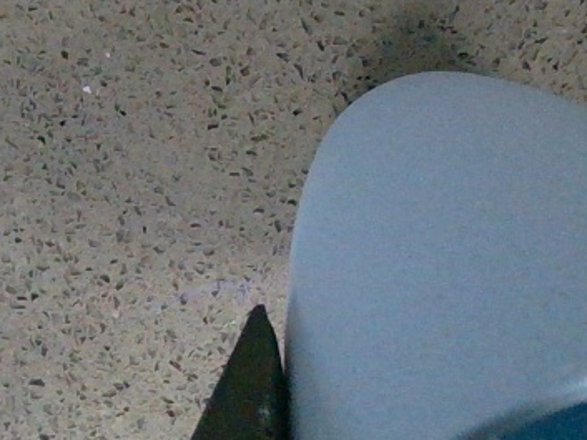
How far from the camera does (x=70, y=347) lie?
183 millimetres

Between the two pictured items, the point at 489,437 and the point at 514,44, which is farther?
the point at 514,44

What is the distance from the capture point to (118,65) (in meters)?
0.168

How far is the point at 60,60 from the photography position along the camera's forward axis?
6.59 inches

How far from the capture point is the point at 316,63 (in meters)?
0.169

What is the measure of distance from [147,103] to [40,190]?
0.038 m

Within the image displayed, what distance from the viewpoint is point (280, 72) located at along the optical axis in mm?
169

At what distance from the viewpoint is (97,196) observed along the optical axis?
0.573ft

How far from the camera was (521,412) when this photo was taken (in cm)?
5.8

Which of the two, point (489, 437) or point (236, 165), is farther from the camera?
point (236, 165)

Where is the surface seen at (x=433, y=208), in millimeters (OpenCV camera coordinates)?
(17, -1, 83)

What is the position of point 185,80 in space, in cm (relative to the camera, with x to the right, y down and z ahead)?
(-2.8, -3.6, 16.9)

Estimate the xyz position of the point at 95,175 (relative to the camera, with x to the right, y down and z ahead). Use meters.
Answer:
(-0.053, -0.012, 0.173)

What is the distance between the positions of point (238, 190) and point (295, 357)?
0.310 feet

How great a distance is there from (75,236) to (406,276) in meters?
0.124

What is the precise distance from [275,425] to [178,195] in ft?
0.355

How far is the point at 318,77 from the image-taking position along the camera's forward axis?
17.0 centimetres

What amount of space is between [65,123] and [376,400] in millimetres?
132

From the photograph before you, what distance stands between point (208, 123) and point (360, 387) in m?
0.114

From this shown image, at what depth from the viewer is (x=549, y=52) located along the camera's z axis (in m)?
0.170

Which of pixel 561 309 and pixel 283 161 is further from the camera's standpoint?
pixel 283 161
